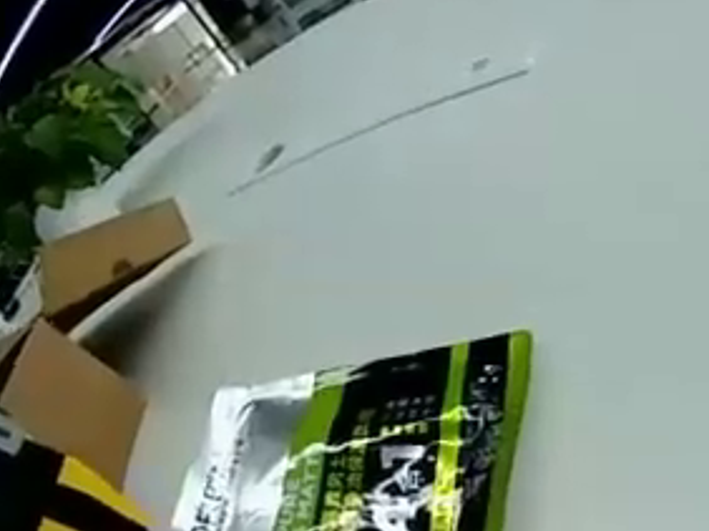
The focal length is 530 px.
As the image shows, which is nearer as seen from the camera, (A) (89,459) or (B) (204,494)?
(B) (204,494)

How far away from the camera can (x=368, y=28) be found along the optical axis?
0.664 meters

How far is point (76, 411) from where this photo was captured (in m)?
0.271

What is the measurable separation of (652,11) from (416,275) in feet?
0.827

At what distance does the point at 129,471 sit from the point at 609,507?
269 mm

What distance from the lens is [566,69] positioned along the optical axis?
288mm

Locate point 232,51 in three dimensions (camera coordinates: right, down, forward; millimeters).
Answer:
(-1363, -2221, 5146)

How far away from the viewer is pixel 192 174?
0.652 metres

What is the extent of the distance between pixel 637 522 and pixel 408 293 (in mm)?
136

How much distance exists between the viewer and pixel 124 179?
1.107 m

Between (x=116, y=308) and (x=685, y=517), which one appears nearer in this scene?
(x=685, y=517)

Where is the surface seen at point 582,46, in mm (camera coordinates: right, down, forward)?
(135, -147, 300)

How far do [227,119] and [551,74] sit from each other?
57.3cm

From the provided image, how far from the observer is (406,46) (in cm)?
49.9

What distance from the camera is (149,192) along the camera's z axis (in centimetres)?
77.9

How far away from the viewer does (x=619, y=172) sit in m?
0.199

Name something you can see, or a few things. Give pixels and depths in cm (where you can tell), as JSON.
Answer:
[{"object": "pouch", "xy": [358, 491], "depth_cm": 16.4}, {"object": "plant", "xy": [41, 152]}, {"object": "box", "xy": [66, 403], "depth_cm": 26.7}]
